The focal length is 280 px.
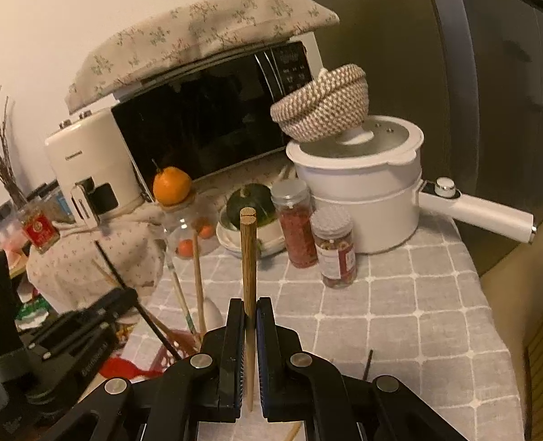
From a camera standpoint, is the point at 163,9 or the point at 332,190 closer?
the point at 332,190

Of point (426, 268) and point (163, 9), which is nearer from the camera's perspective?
point (426, 268)

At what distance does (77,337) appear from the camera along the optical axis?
0.144m

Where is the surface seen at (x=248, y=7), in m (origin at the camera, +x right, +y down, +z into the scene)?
(-0.038, -0.441, 0.449)

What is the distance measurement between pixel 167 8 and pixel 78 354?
0.939 metres

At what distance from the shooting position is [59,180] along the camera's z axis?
0.582 metres

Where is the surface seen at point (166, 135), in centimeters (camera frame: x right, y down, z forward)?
(-22.2, -18.5, 54.9)

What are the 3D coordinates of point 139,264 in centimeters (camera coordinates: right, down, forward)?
(-34.8, 11.4, 66.8)

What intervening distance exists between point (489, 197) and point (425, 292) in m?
0.303

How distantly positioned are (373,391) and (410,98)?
0.641 m

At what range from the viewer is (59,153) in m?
0.535

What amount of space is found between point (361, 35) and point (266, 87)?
31.5cm

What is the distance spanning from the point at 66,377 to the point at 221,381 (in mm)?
118

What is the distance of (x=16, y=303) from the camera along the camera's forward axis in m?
0.690

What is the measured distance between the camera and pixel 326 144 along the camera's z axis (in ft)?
1.410

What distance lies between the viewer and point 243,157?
2.042 ft

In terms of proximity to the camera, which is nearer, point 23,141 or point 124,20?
point 124,20

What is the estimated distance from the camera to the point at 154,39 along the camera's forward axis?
43.3 centimetres

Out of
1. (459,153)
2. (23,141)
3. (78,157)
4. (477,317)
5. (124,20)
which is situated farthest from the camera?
(23,141)

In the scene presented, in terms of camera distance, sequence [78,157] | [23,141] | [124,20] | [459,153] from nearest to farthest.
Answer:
[459,153] < [78,157] < [124,20] < [23,141]

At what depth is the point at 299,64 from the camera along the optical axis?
0.550m

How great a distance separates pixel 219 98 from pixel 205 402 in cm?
57.9

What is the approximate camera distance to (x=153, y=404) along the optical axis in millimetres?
52
